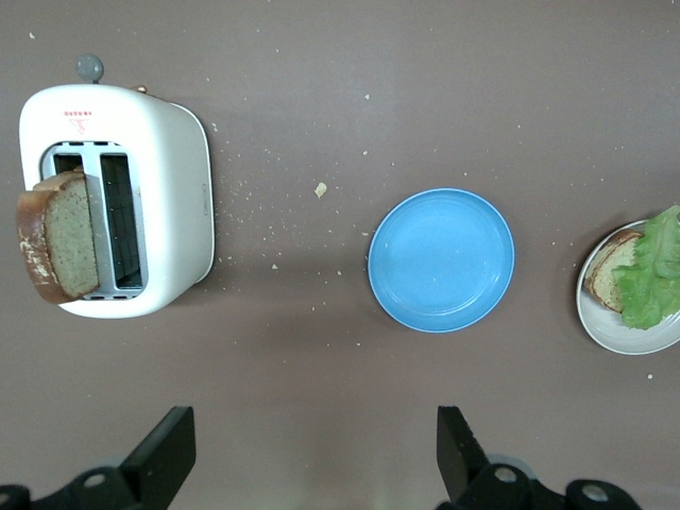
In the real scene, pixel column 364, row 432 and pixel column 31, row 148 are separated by 0.55 meters, point to point.
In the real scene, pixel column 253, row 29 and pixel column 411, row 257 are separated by 0.35 meters, point to point.
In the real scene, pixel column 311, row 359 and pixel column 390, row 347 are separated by 0.12 meters, point to point.
